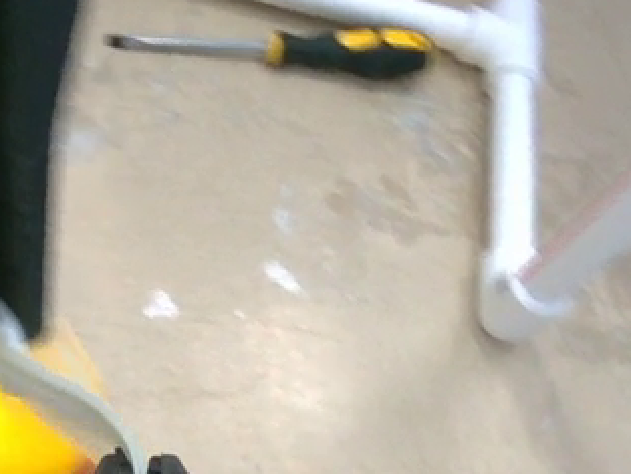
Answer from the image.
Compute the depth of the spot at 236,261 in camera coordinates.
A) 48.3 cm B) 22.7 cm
A
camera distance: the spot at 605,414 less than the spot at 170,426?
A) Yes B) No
B
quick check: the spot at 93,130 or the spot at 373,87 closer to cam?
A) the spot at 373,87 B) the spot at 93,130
B
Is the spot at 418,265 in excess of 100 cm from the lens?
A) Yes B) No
B
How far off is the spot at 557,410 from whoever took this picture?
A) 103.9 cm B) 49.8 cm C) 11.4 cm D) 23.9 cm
B
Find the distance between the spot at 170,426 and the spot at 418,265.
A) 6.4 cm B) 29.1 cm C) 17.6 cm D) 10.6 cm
C
